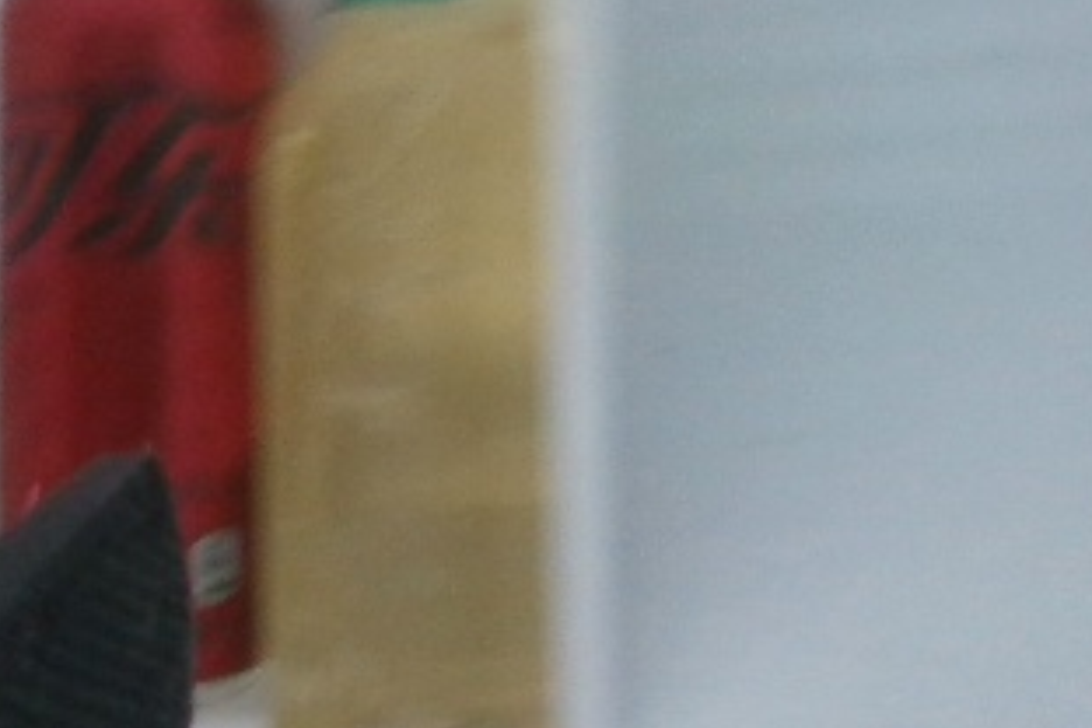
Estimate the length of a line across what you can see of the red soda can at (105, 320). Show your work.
Real size ≈ 4.7 cm
Edge pixels: (2, 316), (250, 326)
Size in the image = √((250 − 2)² + (326 − 316)²) = 248 px
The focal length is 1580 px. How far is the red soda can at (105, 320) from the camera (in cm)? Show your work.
Depth = focal length × real size / size in the image = 1580 × 4.7 / 248 = 29.9 cm
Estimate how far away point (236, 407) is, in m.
0.309
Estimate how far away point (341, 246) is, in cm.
30.6
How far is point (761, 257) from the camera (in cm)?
35.8
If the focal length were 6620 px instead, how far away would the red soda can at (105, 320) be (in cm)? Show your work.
Depth = focal length × real size / size in the image = 6620 × 4.7 / 248 = 125.5 cm
